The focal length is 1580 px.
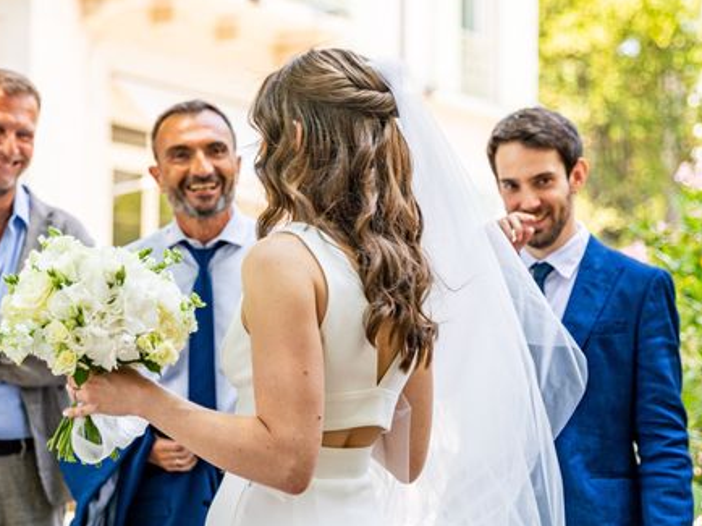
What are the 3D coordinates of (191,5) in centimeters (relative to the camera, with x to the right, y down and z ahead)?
(-162, -261, 1608)

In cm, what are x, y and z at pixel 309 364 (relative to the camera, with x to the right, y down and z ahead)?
(-8, 19, 291)

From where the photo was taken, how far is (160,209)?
1635cm

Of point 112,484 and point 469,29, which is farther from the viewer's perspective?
point 469,29

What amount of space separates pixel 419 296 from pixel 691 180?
184 inches

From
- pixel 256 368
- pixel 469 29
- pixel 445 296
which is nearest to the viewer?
pixel 256 368

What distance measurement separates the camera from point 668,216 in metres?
34.8

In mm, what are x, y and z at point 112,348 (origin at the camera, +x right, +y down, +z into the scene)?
(-481, 173, 3169)

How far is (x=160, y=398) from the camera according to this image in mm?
3067

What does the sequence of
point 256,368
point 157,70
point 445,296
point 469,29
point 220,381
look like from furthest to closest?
point 469,29, point 157,70, point 220,381, point 445,296, point 256,368

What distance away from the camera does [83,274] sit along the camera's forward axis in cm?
330

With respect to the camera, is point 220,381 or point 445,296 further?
point 220,381

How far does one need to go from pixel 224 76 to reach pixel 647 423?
13.7 m

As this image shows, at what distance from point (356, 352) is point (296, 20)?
14525mm

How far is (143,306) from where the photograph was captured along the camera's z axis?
129 inches

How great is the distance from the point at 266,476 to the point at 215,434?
122mm

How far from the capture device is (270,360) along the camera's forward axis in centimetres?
290

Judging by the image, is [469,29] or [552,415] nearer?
[552,415]

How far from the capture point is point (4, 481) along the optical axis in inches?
180

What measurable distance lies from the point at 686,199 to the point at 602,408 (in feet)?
11.1

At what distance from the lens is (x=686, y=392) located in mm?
6958

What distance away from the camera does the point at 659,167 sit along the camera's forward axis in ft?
108

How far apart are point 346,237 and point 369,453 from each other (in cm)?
44
